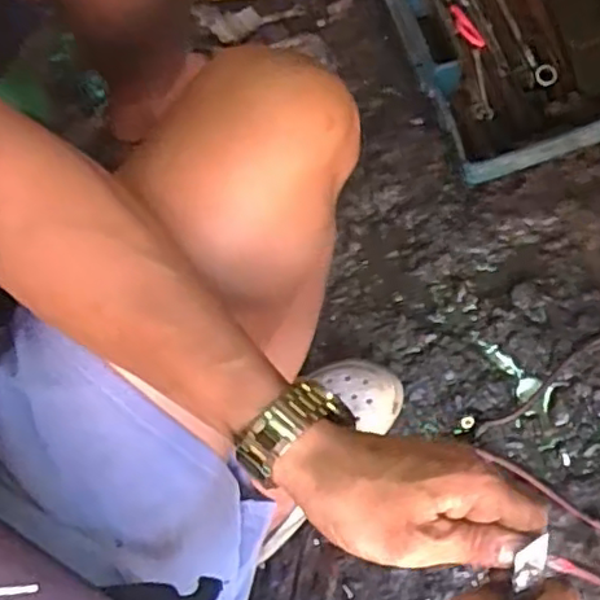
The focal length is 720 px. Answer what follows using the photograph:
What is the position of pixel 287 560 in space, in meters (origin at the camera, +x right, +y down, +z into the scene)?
(-0.009, 0.278, 0.775)

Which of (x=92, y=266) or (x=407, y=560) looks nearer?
(x=407, y=560)

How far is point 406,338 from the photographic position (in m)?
0.842

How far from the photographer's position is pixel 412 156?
3.050ft

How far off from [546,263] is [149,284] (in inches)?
23.13

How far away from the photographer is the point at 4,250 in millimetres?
396

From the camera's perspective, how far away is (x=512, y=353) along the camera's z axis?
0.809 m

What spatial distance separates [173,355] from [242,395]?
0.131 ft

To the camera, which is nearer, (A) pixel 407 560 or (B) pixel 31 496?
(A) pixel 407 560

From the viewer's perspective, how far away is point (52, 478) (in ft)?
1.582

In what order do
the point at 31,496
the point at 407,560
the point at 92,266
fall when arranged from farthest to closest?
the point at 31,496, the point at 92,266, the point at 407,560

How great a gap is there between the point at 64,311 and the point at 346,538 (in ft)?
0.607

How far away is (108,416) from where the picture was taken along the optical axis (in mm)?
470

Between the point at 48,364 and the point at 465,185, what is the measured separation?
0.572 metres

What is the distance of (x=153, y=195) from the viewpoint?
43.0 centimetres

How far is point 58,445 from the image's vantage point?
18.74 inches

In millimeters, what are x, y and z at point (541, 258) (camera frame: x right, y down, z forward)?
(294, -50, 840)

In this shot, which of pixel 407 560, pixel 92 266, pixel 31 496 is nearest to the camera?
pixel 407 560

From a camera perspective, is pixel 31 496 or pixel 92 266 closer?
pixel 92 266

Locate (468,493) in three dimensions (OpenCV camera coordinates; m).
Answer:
(0.082, 0.094, 0.336)

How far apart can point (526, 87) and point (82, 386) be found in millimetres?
669

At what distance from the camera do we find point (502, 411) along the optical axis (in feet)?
2.592

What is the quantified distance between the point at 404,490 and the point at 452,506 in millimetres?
26
